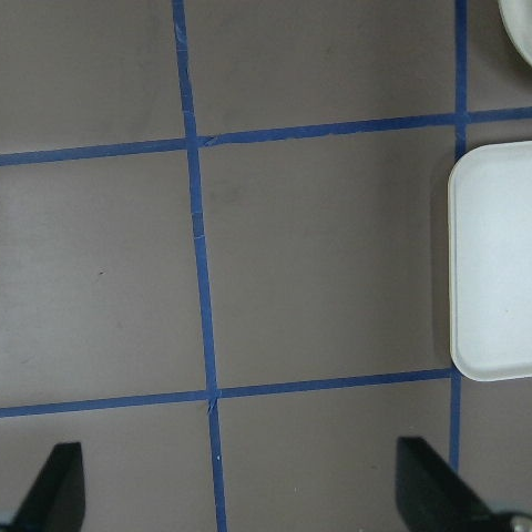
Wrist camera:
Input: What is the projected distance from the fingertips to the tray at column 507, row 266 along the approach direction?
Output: Approximately 32.6 cm
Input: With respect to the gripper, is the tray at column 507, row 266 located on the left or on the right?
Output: Right
